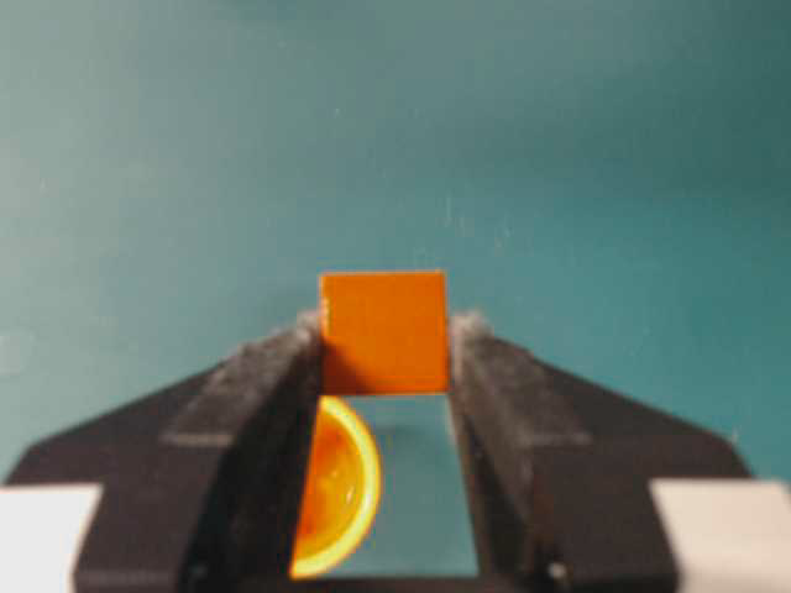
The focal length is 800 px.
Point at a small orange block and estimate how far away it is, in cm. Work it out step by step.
Position in the image: (383, 318)
Edge pixels: (322, 334), (445, 331)
Size in pixels = sqrt((445 - 322)^2 + (334 - 331)^2) = 123 px
Physical size: about 2.3 cm
Depth = focal length * physical size / size in pixels = 800 * 2.3 / 123 = 15.0 cm
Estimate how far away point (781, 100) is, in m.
0.365
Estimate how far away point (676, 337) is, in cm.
34.0
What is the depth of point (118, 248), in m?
0.327
